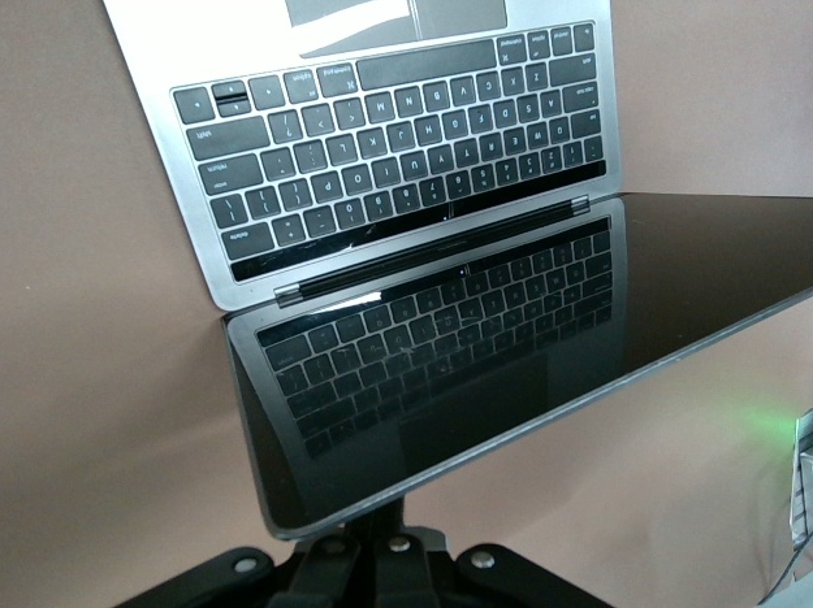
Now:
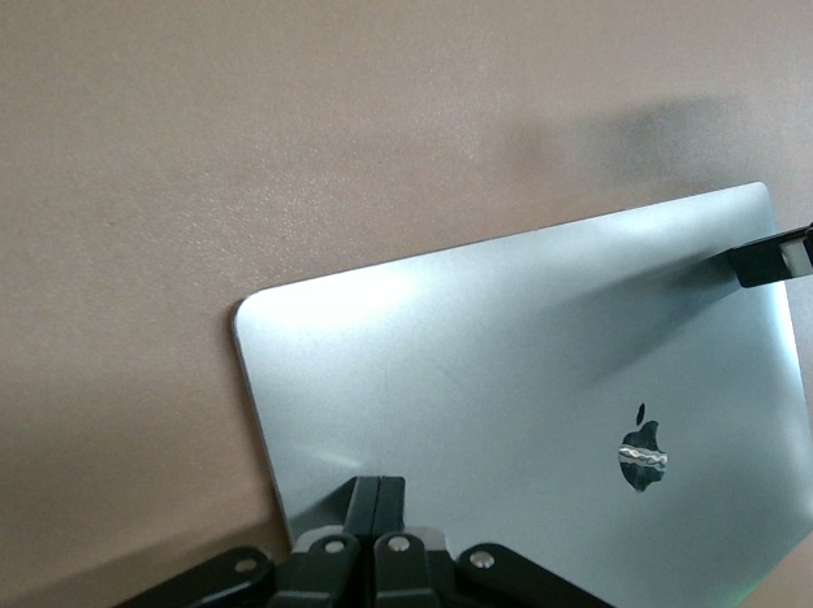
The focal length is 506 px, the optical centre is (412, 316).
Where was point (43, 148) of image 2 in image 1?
out of view
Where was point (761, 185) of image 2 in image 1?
out of view
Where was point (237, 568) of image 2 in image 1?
on the gripper
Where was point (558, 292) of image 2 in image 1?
out of view
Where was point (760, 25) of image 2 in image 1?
out of view
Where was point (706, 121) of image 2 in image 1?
out of view
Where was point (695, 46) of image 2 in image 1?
out of view
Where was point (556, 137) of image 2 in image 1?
out of view
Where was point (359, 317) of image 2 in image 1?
out of view
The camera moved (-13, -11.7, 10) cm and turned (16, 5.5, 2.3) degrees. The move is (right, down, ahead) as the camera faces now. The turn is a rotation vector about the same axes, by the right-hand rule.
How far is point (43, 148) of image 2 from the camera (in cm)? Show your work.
Same point in image 1: out of view, so can't triangulate
Depth ≈ 12.8 cm
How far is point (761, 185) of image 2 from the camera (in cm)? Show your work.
Same point in image 1: out of view, so can't triangulate
Depth ≈ 28.9 cm
